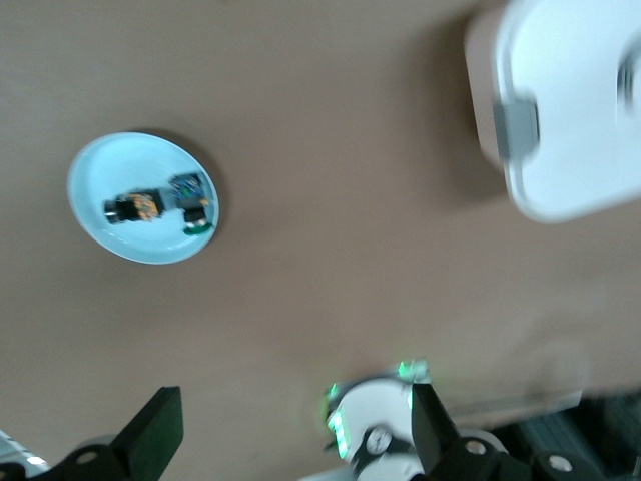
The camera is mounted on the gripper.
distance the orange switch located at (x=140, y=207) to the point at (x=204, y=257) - 118 mm
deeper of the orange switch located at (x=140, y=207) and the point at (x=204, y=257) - the point at (x=204, y=257)
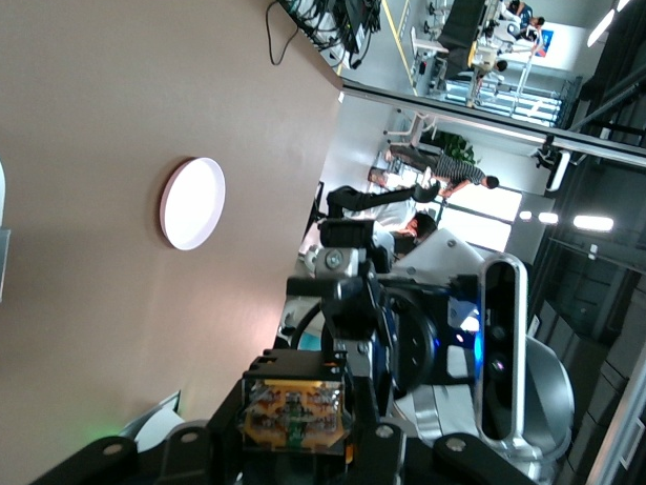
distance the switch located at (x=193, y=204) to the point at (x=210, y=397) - 640 mm
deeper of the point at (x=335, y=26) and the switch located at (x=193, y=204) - the point at (x=335, y=26)
